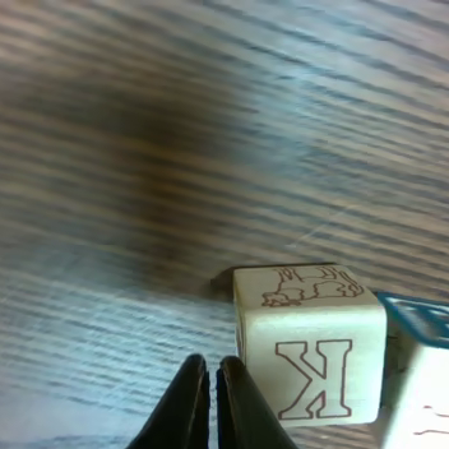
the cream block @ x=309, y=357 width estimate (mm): 32
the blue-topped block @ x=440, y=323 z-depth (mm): 104
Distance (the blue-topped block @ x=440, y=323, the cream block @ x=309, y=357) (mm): 39
